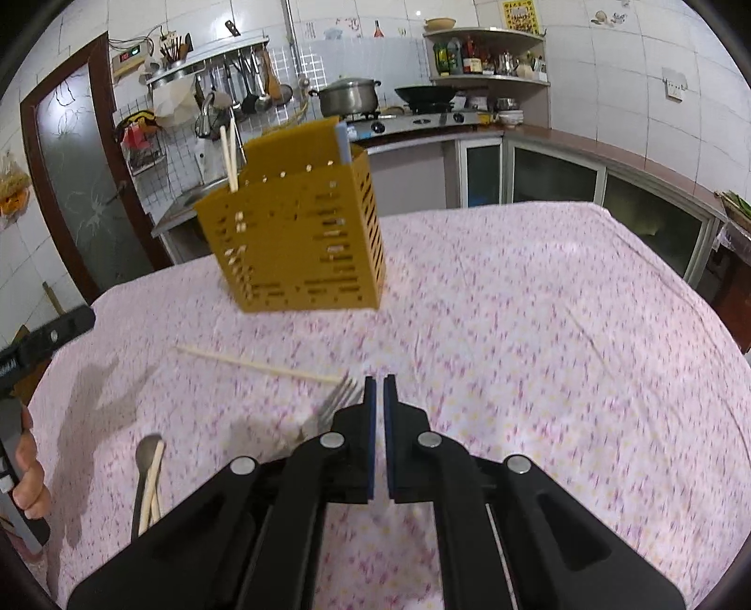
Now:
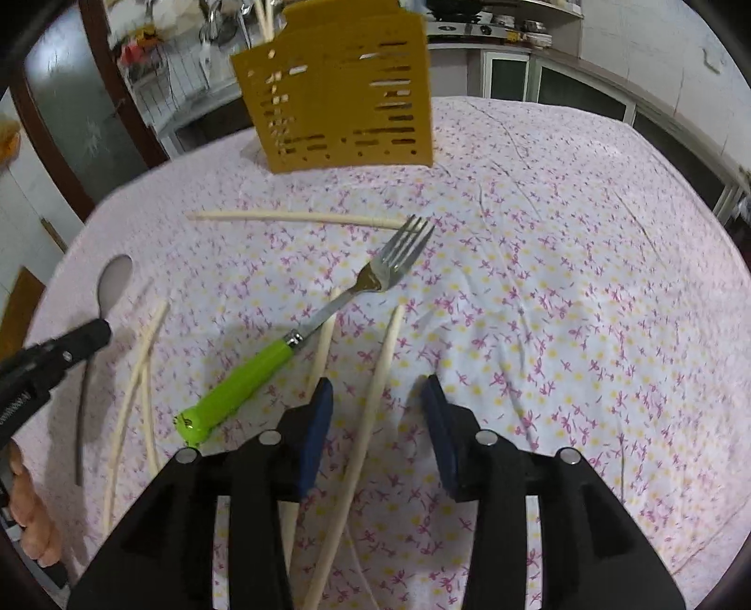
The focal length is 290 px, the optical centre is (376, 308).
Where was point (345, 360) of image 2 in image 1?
hidden
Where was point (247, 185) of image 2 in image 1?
[220, 322]
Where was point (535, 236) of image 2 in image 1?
[464, 381]
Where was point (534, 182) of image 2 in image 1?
[474, 316]
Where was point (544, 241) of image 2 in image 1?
[472, 386]
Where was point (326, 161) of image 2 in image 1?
[285, 306]
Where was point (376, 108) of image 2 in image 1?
[322, 260]
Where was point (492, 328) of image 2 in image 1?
hidden
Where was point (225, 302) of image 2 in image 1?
[199, 438]
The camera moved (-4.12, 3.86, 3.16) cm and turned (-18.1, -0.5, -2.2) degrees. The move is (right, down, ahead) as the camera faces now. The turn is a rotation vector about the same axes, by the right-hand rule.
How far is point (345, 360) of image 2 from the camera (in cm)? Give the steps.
Match in image 1: hidden, so can't triangulate
Depth by eye ≈ 13.6 cm
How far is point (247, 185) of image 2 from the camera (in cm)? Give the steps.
Match in image 1: (220, 322)
Lens distortion: too large to triangulate
Depth by eye ≈ 23.8 cm
